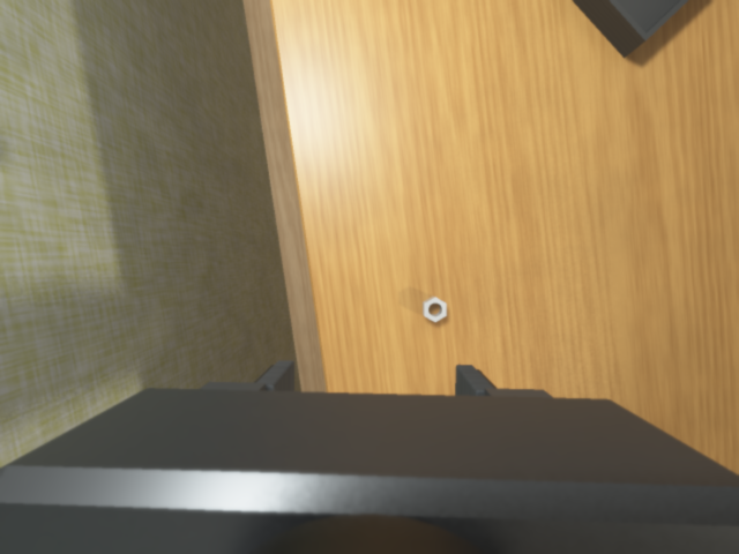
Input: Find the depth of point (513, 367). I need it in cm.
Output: 24cm
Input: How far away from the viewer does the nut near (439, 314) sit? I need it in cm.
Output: 24cm
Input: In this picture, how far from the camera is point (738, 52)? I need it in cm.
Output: 23cm
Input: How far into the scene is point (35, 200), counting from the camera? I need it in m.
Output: 0.28m
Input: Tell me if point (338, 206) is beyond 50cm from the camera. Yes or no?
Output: no
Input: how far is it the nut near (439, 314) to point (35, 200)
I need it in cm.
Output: 37cm
